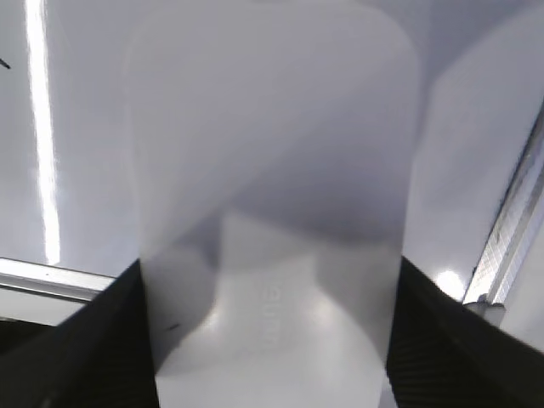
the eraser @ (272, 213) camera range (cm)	8.9
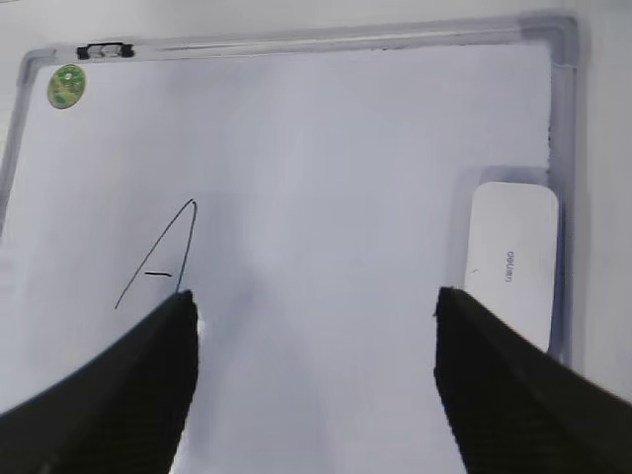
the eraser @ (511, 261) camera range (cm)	36.0
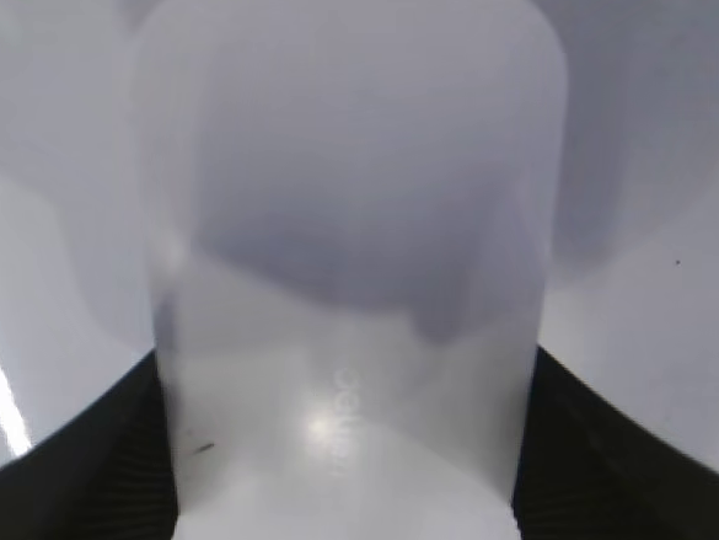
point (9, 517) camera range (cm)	6.6
